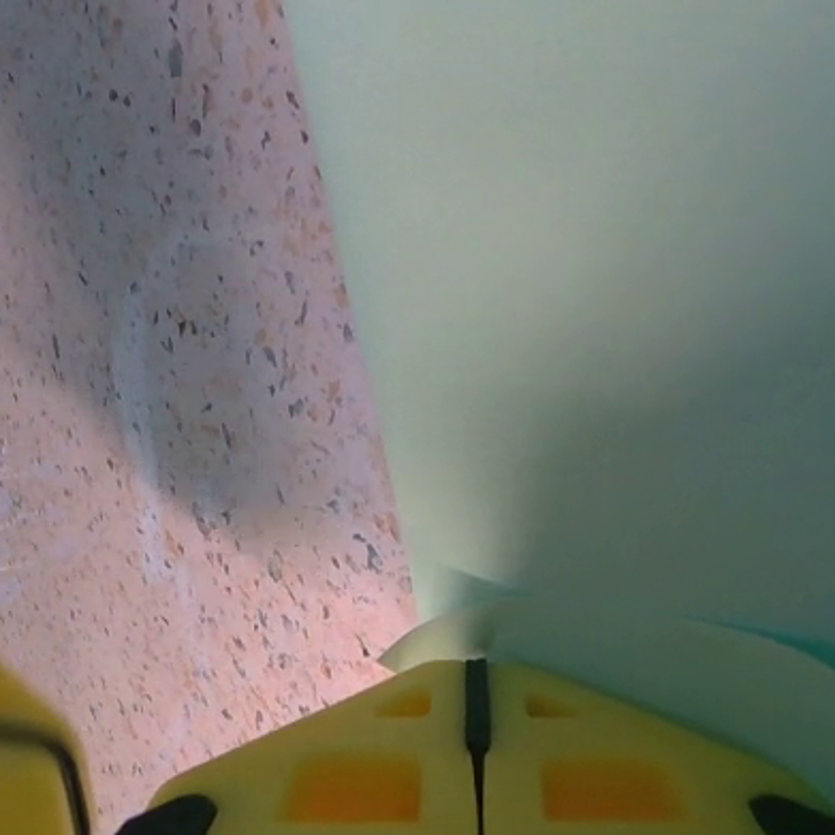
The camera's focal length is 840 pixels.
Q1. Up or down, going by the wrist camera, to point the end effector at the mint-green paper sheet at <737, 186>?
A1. Up

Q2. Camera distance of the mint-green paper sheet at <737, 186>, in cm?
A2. 6.0 cm

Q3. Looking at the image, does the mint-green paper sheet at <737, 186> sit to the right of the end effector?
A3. Yes

